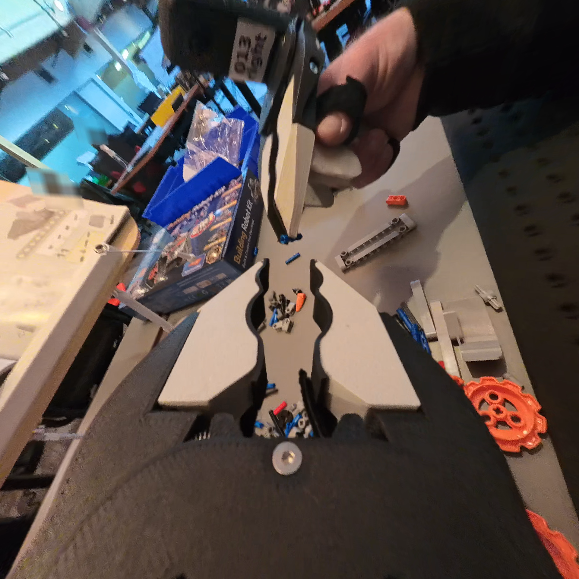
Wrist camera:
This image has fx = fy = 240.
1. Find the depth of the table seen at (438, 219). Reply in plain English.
Close to 24.4 centimeters.
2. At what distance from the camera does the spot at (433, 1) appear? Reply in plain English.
Estimated at 16.6 centimeters.
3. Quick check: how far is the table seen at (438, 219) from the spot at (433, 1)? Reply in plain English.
About 15.7 centimeters apart.
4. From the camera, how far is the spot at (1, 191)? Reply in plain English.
Its depth is about 27.8 centimeters.
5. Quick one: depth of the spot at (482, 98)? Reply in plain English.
It's 20.1 centimeters away.
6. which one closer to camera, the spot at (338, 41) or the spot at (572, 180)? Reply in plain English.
That would be the spot at (572, 180).
